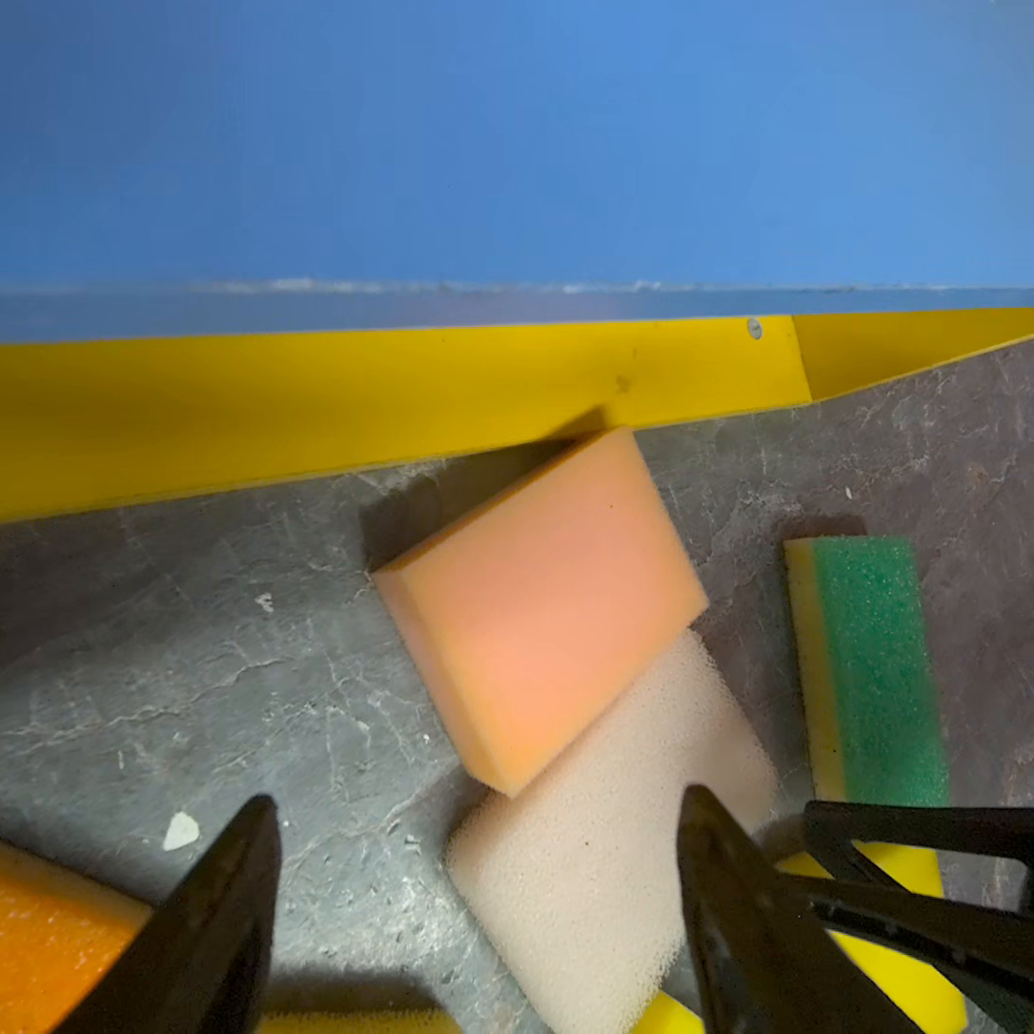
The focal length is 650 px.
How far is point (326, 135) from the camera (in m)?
0.069
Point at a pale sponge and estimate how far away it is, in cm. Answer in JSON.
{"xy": [558, 857], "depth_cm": 19.5}
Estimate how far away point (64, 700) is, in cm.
16.8
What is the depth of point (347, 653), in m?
0.203
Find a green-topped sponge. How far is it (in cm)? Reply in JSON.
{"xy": [858, 611], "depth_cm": 29.1}
